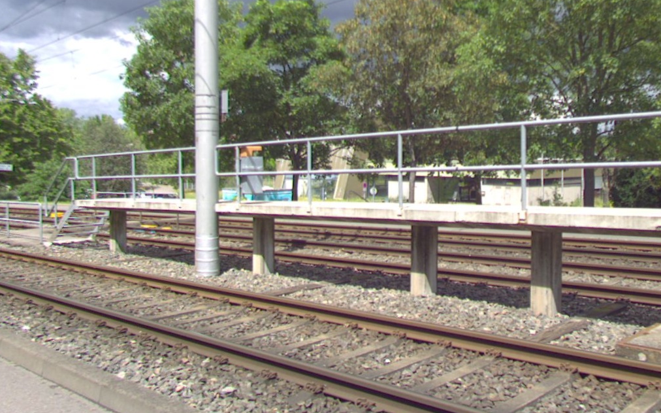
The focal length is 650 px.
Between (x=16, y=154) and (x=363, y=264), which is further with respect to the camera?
(x=16, y=154)

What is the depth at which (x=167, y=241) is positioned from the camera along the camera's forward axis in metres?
17.1

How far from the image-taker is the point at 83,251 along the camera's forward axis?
580 inches

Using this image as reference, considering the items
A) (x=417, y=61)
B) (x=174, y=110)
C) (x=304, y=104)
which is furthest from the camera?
(x=174, y=110)

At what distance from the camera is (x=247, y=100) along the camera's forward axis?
3092cm

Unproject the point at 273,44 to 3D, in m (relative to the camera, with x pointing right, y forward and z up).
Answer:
(-2.18, 25.69, 6.20)

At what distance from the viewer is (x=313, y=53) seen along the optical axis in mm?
26073

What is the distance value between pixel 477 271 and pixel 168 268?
5318 mm

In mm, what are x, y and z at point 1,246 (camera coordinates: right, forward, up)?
(-7761, 16719, -898)

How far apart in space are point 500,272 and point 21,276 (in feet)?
25.6

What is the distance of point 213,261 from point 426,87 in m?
11.9

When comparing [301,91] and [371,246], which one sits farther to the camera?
[301,91]

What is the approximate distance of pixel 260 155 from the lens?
33.1 ft

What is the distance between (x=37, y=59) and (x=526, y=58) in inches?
2387

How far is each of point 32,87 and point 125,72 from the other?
132ft

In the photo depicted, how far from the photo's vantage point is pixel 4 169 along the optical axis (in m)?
57.3

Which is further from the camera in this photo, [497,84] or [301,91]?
[301,91]

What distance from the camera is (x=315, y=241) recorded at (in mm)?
14800

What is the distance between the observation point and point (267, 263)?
10.4 meters

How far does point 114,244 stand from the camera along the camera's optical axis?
16398 mm

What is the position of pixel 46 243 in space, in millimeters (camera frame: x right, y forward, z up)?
(-6296, 15583, -780)

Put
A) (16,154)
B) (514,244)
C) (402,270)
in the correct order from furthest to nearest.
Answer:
(16,154) > (514,244) > (402,270)

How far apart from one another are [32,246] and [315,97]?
1225 cm
